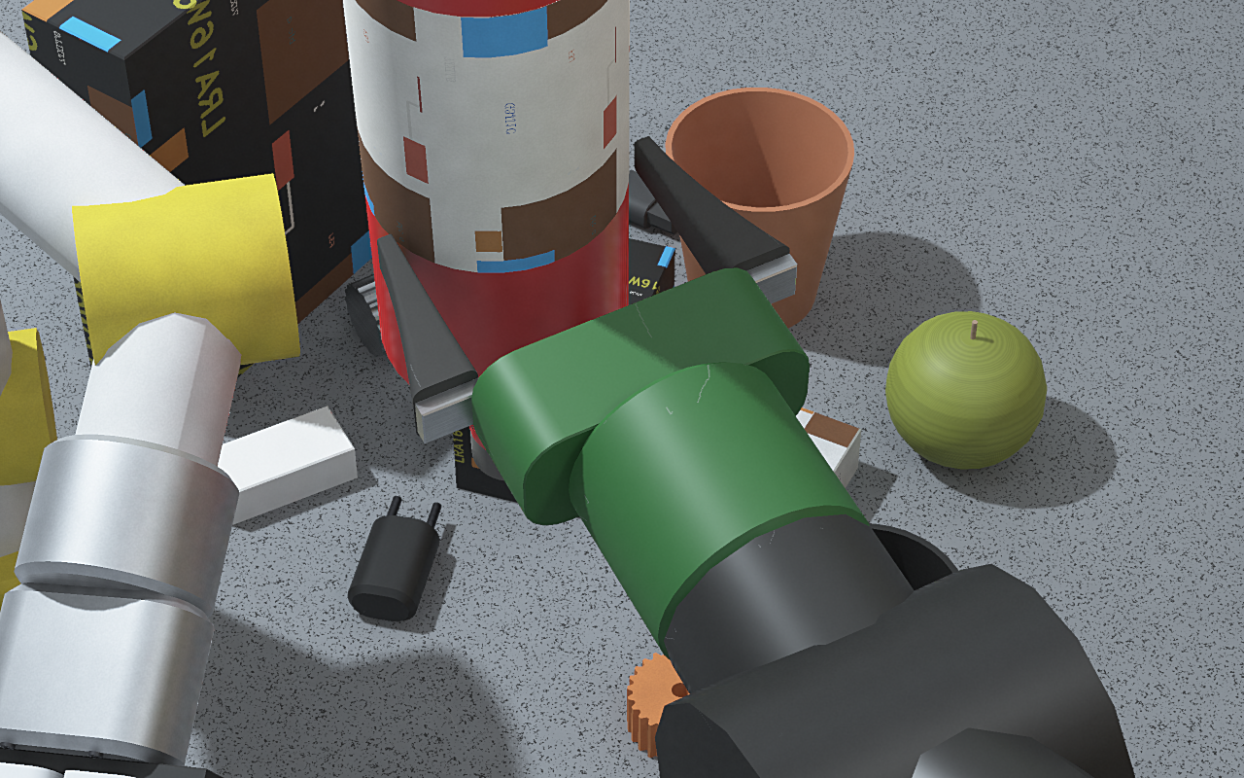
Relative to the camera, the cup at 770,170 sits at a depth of 138.3cm.
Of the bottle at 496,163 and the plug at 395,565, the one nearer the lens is the bottle.
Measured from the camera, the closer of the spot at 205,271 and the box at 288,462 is the spot at 205,271.
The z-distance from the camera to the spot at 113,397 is 94.7cm.
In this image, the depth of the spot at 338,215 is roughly 136.5cm.
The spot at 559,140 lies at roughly 85.0cm from the camera.
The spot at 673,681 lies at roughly 119.3cm from the camera.
